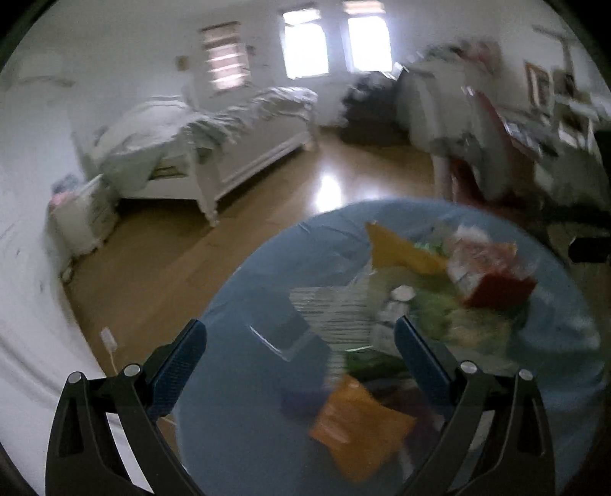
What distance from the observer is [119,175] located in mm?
1830

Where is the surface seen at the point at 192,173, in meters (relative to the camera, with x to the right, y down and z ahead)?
(-0.664, -0.504, 1.282)

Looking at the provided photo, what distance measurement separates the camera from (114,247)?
162.1 centimetres

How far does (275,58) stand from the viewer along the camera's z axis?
2.864 meters

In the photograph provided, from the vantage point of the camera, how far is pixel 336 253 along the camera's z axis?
32.0 cm

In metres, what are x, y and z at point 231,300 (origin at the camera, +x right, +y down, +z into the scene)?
(-0.083, 0.056, 0.277)

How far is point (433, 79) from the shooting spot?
0.546 meters

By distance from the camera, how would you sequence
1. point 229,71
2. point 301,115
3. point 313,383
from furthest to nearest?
1. point 229,71
2. point 301,115
3. point 313,383

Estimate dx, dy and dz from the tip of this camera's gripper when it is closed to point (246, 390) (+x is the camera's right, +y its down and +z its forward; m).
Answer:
(-0.049, 0.093, 0.060)

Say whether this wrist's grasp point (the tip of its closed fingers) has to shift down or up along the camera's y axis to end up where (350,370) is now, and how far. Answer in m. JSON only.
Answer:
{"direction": "down", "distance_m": 0.072}

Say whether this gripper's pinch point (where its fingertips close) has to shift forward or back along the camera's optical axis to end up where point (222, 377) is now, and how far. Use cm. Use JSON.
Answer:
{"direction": "forward", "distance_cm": 7.1}

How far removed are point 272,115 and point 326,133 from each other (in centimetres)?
164.9

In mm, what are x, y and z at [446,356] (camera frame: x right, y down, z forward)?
(58, 40, 73)

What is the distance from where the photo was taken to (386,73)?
2.187 metres

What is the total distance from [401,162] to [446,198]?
154.9 cm

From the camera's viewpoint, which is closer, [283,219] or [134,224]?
[283,219]

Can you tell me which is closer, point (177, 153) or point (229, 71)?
point (177, 153)

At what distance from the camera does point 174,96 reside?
2.621 m

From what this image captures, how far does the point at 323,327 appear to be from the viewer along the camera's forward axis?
0.786ft

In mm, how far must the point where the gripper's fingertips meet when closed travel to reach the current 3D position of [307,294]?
144

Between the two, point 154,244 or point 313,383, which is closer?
point 313,383

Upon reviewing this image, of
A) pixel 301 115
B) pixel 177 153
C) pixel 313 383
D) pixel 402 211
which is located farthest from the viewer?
pixel 301 115

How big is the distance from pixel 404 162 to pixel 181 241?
215.3 centimetres

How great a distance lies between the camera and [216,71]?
289.9cm

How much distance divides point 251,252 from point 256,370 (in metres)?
1.118

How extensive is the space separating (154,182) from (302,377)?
6.332ft

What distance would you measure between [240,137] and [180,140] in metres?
0.487
